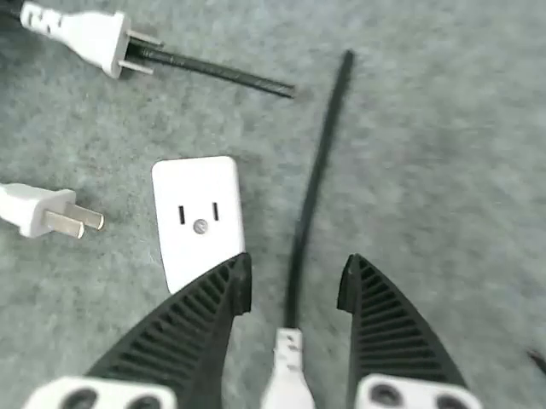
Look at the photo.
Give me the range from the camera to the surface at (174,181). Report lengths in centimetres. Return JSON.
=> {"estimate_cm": 15.1}
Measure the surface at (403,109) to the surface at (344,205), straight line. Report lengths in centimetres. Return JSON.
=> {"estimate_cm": 5.6}
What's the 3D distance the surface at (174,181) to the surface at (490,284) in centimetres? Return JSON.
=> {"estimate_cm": 14.8}
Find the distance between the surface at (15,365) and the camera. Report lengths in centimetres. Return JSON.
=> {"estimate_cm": 15.0}
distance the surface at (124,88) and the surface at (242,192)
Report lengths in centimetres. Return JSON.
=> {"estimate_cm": 6.9}
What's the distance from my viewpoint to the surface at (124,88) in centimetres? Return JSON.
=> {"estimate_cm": 17.1}
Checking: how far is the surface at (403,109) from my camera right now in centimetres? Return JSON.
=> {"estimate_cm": 18.6}
